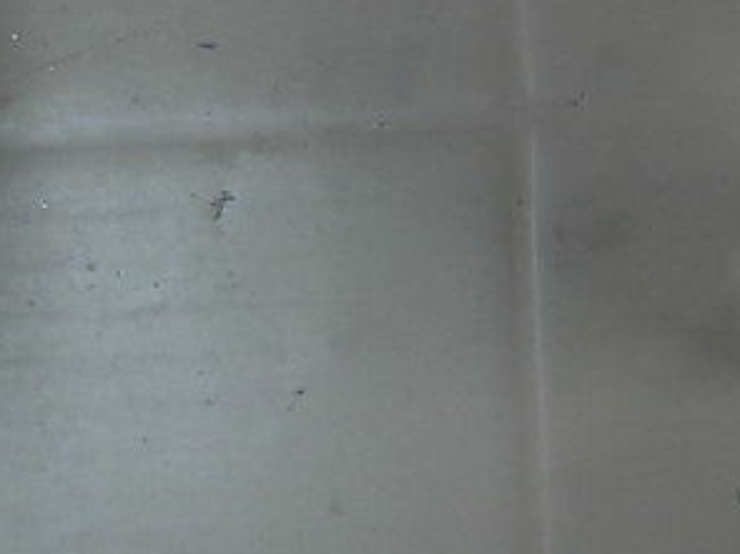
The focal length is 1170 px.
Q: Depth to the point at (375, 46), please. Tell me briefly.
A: Roughly 44.5 centimetres from the viewpoint.
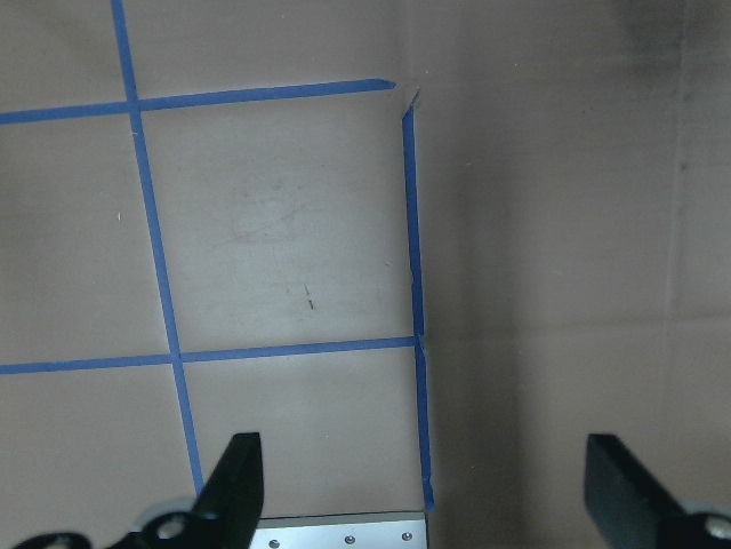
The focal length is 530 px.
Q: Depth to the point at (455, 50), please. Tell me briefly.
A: Roughly 45.5 centimetres from the viewpoint.
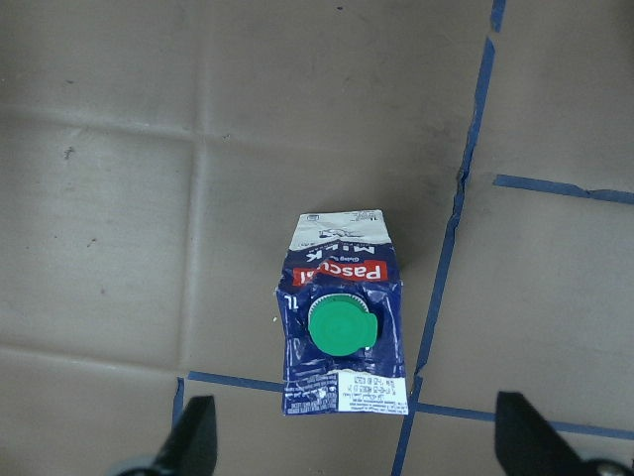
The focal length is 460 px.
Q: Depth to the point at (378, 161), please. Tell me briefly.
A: Roughly 40.9 centimetres from the viewpoint.
